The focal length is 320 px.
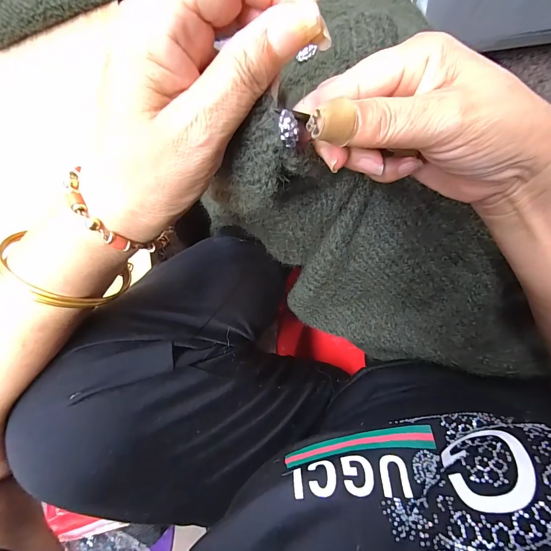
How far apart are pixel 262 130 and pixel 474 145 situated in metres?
0.10

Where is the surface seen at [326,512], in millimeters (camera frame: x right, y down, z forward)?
(29, 135, 185)

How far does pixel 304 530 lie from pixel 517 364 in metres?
0.24

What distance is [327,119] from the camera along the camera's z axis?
0.13 metres

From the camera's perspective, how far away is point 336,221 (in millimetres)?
255

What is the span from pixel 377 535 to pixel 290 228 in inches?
7.82

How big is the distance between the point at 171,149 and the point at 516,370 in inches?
12.90

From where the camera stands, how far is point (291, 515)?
0.19 meters

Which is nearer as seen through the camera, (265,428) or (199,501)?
(199,501)

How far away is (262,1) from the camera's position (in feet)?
0.38

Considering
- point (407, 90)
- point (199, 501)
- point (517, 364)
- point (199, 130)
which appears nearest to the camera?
point (199, 130)

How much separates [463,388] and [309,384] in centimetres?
14.3

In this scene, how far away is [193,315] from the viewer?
0.760 feet

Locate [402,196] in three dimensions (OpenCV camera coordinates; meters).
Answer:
(0.099, -0.061, 0.252)

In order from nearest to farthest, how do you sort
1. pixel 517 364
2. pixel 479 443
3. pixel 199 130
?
1. pixel 199 130
2. pixel 479 443
3. pixel 517 364

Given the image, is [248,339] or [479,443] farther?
[248,339]

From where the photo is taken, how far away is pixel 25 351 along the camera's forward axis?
160 mm

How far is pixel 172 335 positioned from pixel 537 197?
22.0 cm

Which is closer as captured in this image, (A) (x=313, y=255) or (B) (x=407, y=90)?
(B) (x=407, y=90)

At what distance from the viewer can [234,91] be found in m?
0.12

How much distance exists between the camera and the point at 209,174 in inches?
5.39

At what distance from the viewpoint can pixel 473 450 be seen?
0.610 feet

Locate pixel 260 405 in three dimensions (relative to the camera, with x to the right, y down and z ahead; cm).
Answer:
(-1.2, 10.2, 25.5)
